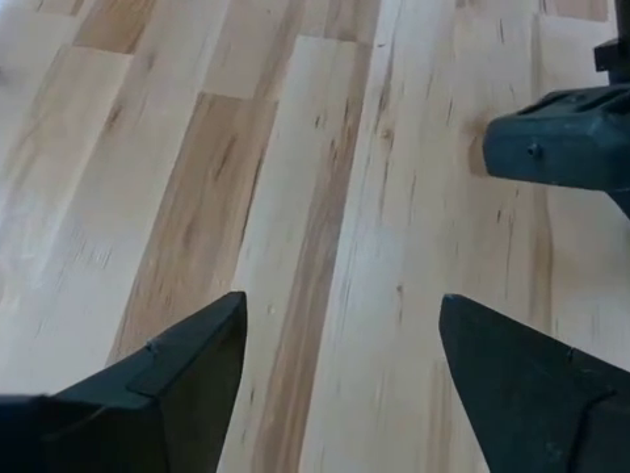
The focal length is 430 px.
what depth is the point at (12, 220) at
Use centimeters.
It's roughly 20.1 centimeters from the lens.
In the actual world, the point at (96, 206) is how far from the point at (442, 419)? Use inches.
That's roughly 7.2 inches.
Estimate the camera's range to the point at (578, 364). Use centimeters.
Depth: 6.9 centimeters.
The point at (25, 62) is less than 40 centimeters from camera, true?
yes
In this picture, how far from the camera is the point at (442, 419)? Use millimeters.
I'd estimate 170 millimeters.
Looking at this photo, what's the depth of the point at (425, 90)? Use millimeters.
229 millimeters or so.
